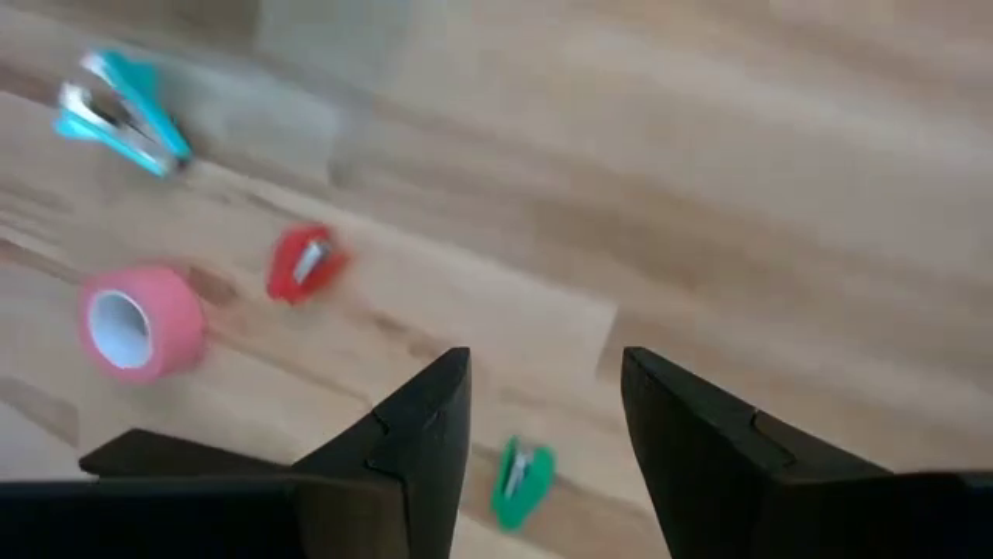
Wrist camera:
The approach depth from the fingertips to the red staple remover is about 5.0 inches.
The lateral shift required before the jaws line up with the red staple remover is 4.2 inches left.
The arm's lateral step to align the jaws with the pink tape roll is 8.2 inches left.
